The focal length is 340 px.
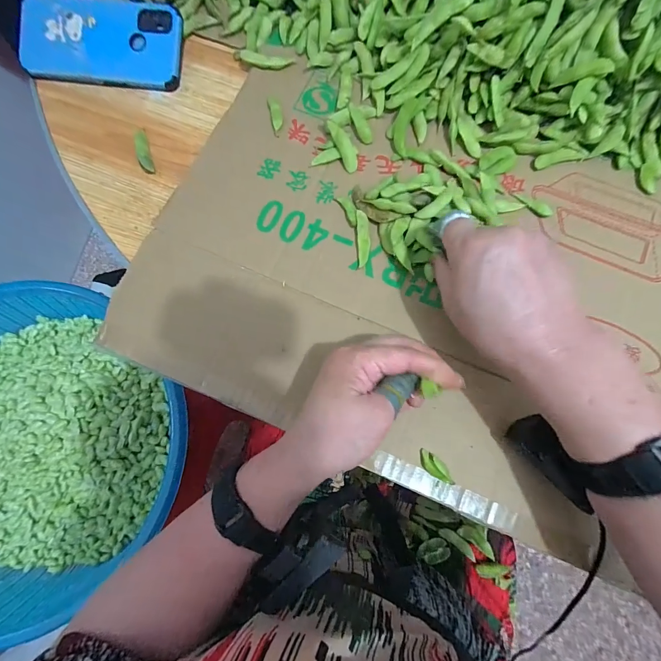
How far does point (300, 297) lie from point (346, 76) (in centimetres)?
24.1

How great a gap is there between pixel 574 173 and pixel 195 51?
1.360 feet

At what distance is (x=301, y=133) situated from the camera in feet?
1.15

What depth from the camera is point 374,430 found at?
21.0 centimetres

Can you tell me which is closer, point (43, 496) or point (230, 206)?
point (230, 206)

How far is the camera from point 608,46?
1.064 feet

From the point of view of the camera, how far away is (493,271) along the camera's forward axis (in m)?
0.22

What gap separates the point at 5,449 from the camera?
1.323 ft

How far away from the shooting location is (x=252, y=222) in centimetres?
31.8

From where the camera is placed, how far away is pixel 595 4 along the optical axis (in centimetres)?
30.9

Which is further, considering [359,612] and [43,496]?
[43,496]

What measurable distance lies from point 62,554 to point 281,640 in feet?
1.35

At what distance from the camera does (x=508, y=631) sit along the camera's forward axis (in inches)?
15.61

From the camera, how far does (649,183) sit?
34.7cm

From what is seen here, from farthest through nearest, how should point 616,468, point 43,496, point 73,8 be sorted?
point 43,496 → point 73,8 → point 616,468

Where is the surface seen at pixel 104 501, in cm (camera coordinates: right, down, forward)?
(-29.2, 22.1, 41.0)

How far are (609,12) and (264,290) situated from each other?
0.37m

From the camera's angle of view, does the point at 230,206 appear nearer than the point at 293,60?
Yes

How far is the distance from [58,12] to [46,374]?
0.40 metres

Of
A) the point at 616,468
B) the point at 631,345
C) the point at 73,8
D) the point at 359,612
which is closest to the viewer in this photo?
the point at 616,468

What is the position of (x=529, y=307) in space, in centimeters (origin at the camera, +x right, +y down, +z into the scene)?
(12.2, -1.4, 21.7)

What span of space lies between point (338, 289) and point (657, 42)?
34.5 centimetres

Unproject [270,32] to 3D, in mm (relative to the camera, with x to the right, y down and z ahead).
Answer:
(-65, -315, 375)
